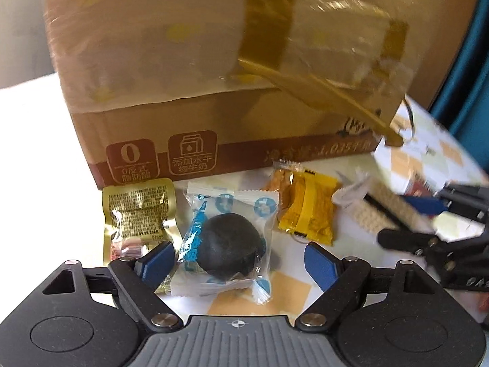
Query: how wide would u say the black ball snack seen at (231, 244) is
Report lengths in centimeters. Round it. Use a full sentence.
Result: The width of the black ball snack seen at (231, 244) is 4 centimeters.
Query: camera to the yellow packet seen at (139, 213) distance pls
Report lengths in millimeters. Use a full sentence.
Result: From the viewpoint of this photo, the yellow packet seen at (139, 213) is 176 millimeters away.
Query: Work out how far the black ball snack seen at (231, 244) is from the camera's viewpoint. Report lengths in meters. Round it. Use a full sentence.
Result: The camera is separated from the black ball snack seen at (231, 244) by 0.14 meters.
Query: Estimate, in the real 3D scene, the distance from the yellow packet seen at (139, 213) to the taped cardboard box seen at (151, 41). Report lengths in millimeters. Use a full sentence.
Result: The direct distance between the yellow packet seen at (139, 213) and the taped cardboard box seen at (151, 41) works out to 119 millimeters.
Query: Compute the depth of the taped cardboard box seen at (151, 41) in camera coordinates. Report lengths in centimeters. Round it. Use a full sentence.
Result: The taped cardboard box seen at (151, 41) has a depth from the camera of 11 centimeters.
